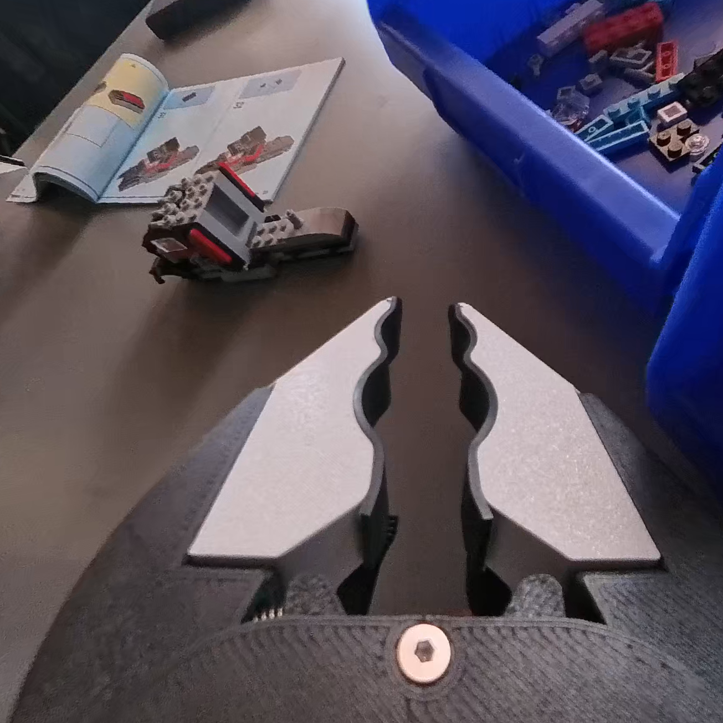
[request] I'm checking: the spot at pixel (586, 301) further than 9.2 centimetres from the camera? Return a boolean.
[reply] True
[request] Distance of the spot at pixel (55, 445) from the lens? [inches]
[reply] Approx. 11.2 inches
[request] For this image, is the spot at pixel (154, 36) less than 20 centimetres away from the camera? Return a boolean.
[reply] False
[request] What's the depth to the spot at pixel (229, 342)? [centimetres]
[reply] Approx. 24.8 centimetres
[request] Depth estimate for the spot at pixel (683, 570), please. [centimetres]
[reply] Approx. 5.8 centimetres
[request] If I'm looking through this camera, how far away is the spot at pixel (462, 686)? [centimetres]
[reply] Approx. 4.8 centimetres
